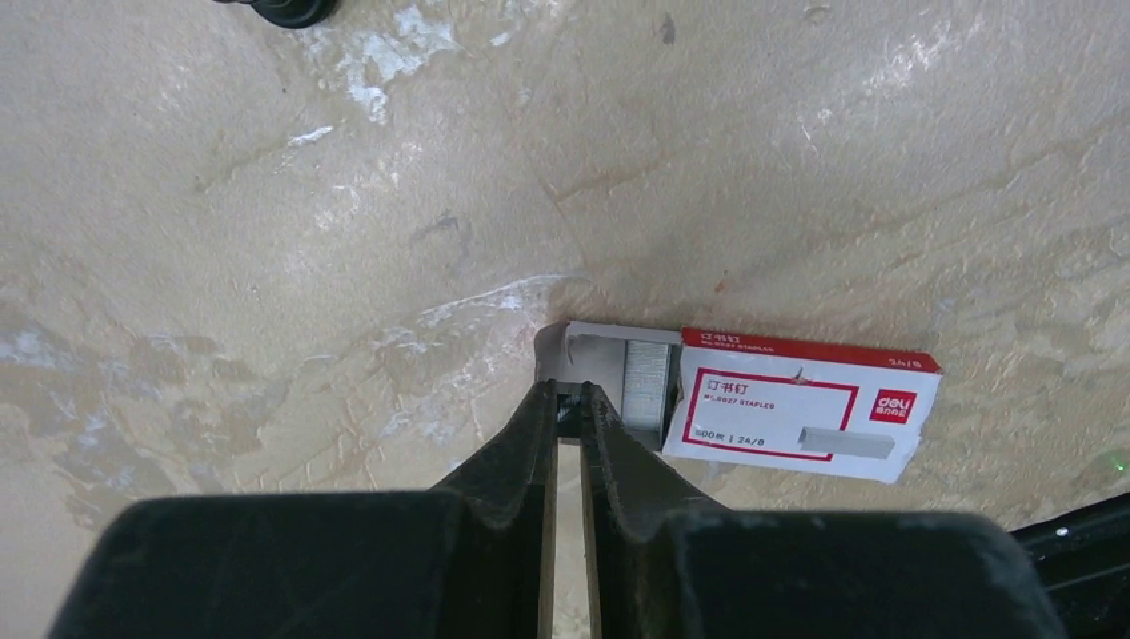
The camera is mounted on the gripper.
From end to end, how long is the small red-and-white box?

about 66 mm

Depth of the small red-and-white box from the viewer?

about 156 mm

